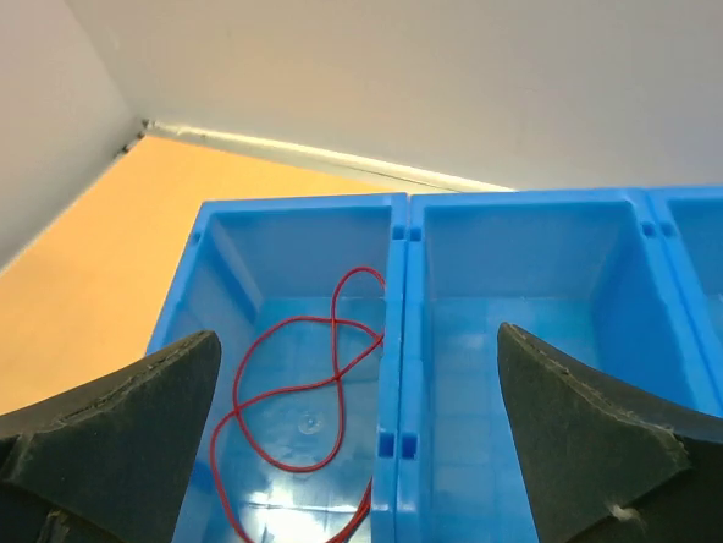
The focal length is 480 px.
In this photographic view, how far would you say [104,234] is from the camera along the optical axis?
1.670 ft

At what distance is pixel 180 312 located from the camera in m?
0.30

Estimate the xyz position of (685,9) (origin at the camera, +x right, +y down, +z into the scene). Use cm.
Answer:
(20.3, -16.4, 29.5)

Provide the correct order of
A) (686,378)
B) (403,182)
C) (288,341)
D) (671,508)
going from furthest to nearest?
(403,182) > (288,341) > (686,378) > (671,508)

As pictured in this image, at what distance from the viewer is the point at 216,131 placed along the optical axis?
0.60 m

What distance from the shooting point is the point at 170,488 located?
114mm

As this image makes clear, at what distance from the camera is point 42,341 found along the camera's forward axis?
43.4cm

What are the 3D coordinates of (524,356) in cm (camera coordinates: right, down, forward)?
(4.2, 2.2, 12.2)

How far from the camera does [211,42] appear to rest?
1.607 feet

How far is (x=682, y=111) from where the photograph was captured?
1.124 ft

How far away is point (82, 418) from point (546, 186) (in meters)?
0.44

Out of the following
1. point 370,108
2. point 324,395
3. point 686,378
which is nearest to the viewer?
point 686,378

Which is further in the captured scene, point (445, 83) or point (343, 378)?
point (445, 83)

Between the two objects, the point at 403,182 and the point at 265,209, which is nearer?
the point at 265,209

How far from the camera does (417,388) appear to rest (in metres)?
0.24

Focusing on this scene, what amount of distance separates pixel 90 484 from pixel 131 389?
19 mm

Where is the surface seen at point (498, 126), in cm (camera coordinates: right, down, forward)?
(12.0, -12.7, 42.0)

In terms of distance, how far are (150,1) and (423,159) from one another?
313mm

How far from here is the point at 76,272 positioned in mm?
481

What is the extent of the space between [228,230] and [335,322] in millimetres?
111

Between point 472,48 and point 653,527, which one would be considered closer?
point 653,527

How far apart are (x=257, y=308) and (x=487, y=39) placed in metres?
0.28

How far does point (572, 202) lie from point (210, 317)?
252 mm
